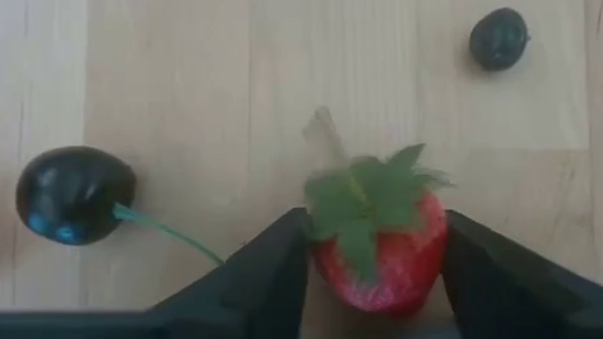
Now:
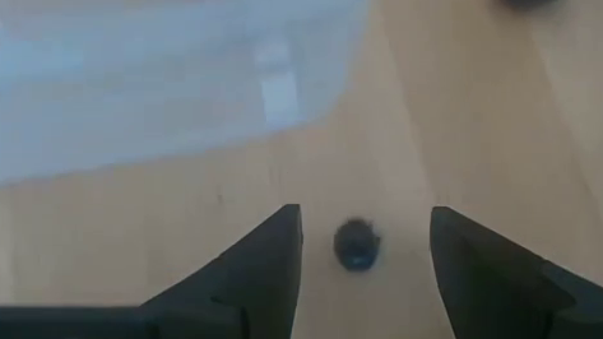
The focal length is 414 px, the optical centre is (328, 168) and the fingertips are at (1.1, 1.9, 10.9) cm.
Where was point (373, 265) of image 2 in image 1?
[515, 65]
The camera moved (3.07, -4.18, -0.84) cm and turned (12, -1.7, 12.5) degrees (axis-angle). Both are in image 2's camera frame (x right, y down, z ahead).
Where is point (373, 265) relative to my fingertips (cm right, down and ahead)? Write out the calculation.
In image 1: (515, 65)
Lens distortion: small
With the camera's turn undone = (515, 65) rotated by (-12, 1.7, -12.5) degrees = (505, 114)
Disparity in y = 114 - 265 = -151 px
Pixels from centre = 114 - 168 = -54 px
Depth = (focal length · move down - pixels from centre · move ahead) / disparity = (414 · (-4.18) - (-54) · (-0.84)) / (-151) = (-1730.52 - 45.36) / (-151) = -1775.88 / (-151) = 11.8 cm
Right of the camera = (x - centre x) · depth / focal length = (373 - 328) · 11.8 / 414 = 1.3 cm
Down from the camera = (y - centre y) · depth / focal length = (265 - 168) · 11.8 / 414 = 2.8 cm
Offset = (right, down, depth) - fingertips = (1.3, 2.8, 11.8) - (1.1, 1.9, 10.9) = (0.2, 0.9, 0.9) cm
Between the fingers? maybe
